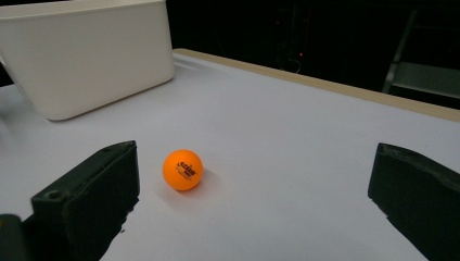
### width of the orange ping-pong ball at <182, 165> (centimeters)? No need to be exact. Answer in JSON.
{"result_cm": 4}

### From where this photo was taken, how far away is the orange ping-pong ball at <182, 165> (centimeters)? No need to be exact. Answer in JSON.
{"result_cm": 22}

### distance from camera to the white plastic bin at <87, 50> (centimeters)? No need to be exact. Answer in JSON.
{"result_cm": 34}

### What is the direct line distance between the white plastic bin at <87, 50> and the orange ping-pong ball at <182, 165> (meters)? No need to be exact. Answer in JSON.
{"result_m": 0.25}

